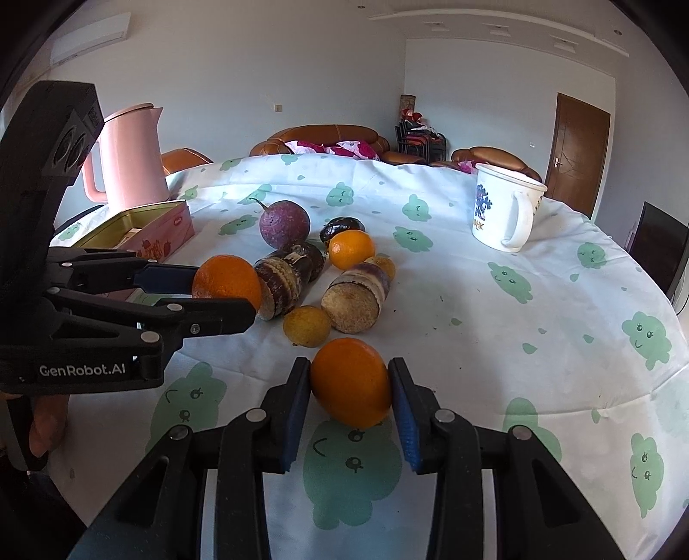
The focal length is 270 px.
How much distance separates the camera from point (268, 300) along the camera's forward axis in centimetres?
16.3

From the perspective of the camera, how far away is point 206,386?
0.13 meters

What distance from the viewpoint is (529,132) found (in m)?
2.60

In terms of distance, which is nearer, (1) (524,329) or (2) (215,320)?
(2) (215,320)

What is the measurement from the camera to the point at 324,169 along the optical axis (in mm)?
418

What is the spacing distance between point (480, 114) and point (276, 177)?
13.722ft

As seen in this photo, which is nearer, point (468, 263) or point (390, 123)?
point (468, 263)

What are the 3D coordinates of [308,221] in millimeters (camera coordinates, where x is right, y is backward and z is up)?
(-38, -248, 73)

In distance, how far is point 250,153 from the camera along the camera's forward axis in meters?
2.38

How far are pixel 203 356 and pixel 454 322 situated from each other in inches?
6.86

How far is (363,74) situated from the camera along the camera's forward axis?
9.279 feet

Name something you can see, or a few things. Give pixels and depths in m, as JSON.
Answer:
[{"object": "small yellow fruit", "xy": [306, 326], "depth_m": 0.150}, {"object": "purple round fruit", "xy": [284, 224], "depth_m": 0.233}, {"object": "dark fruit", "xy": [342, 226], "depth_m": 0.237}, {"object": "white mug", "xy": [504, 211], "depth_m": 0.259}, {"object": "tablecloth", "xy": [538, 310], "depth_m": 0.194}, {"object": "tin box", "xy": [146, 228], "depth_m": 0.211}]

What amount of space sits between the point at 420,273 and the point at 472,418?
139mm

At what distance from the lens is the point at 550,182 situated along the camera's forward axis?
2.75m

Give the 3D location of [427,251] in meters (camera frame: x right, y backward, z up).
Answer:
(0.084, -0.265, 0.047)

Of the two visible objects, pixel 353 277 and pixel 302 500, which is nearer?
pixel 302 500

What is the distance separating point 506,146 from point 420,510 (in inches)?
171.93

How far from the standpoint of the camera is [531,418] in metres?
0.12
